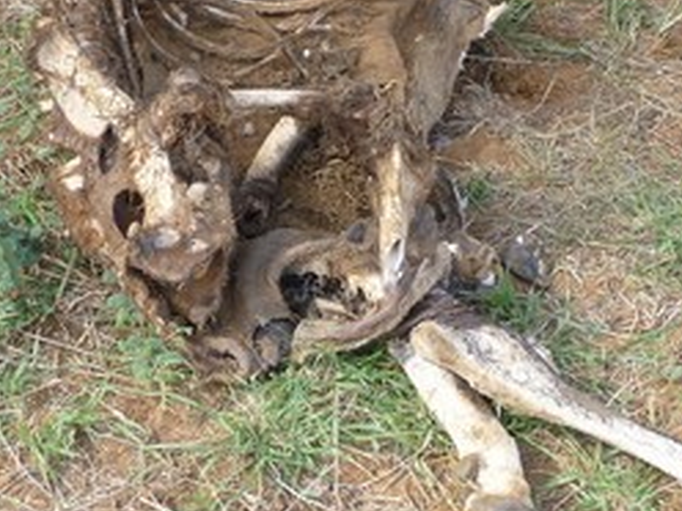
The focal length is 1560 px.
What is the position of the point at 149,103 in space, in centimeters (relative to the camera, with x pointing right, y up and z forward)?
(-35, 28, 287)

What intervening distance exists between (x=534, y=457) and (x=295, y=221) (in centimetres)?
68

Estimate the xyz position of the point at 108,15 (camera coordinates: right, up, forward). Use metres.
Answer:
(-0.47, 0.48, 3.10)

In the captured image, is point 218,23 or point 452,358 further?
point 218,23

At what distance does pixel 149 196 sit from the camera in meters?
2.76

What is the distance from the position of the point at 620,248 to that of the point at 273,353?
79 centimetres

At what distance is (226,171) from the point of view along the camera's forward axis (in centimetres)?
282

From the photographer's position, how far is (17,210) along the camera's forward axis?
3.21 metres

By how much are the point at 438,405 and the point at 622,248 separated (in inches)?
25.6

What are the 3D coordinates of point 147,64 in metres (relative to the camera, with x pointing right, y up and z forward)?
(-0.40, 0.39, 3.16)

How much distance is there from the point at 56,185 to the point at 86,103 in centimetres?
17

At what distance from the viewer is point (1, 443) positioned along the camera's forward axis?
2.80m

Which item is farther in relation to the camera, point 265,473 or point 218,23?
point 218,23

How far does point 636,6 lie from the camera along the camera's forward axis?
3878mm

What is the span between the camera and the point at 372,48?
3.31 metres

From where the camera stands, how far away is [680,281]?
123 inches

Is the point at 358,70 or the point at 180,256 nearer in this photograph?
the point at 180,256

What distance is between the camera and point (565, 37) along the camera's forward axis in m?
3.80

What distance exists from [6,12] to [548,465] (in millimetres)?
1810

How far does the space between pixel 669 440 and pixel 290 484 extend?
652 mm

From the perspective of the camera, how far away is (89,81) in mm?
2921
